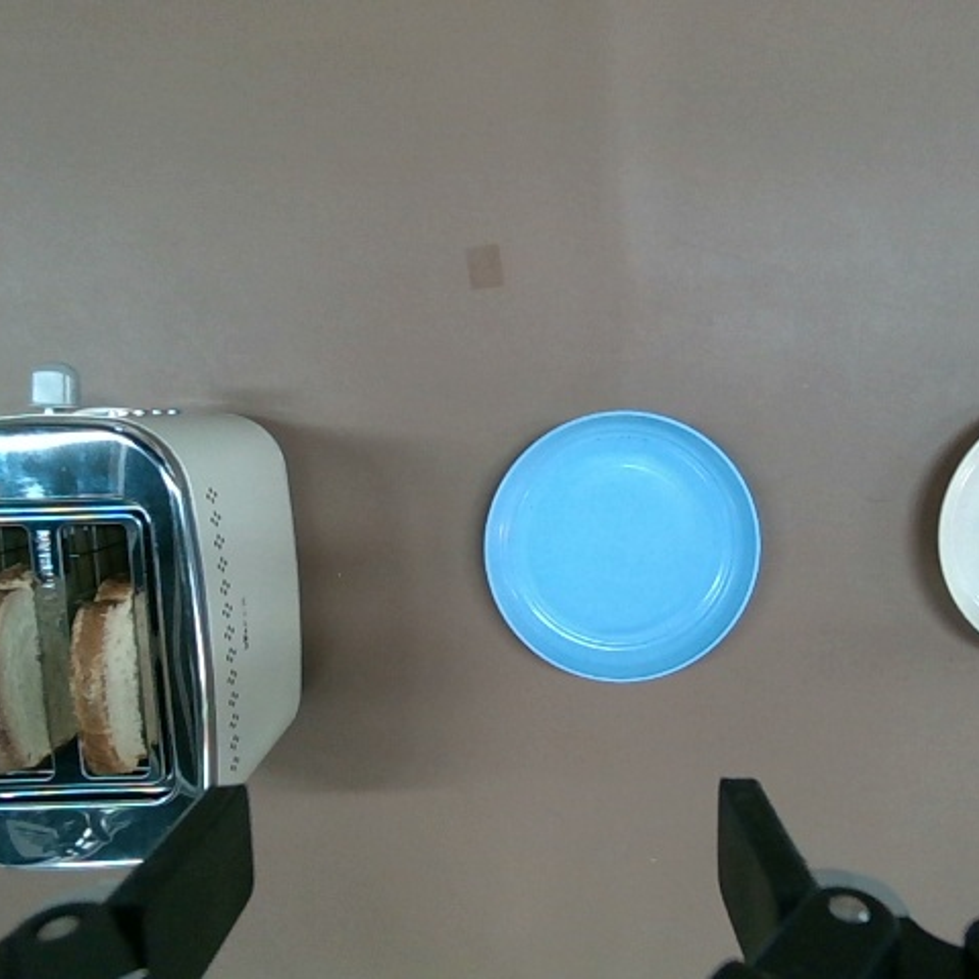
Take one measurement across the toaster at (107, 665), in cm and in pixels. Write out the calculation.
Real size ≈ 25.1 cm
Edges: (91, 408), (120, 864)
Size in pixels = √((120 − 91)² + (864 − 408)²) = 457 px
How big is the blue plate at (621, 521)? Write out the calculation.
Real size ≈ 19.8 cm
Edges: (486, 546), (759, 546)
Size in pixels = 759 − 486 = 273 px
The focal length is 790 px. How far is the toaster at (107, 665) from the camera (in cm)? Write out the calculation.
Depth = focal length × real size ÷ size in pixels = 790 × 25.1 ÷ 457 = 43.4 cm
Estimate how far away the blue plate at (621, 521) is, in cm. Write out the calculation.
Depth = focal length × real size ÷ size in pixels = 790 × 19.8 ÷ 273 = 57.3 cm
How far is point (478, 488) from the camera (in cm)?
58.7
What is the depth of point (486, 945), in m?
0.632
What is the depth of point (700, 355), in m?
0.575
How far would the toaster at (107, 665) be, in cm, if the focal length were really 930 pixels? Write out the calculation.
Depth = focal length × real size ÷ size in pixels = 930 × 25.1 ÷ 457 = 51.1 cm
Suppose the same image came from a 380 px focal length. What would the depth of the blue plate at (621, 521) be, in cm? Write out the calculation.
Depth = focal length × real size ÷ size in pixels = 380 × 19.8 ÷ 273 = 27.6 cm
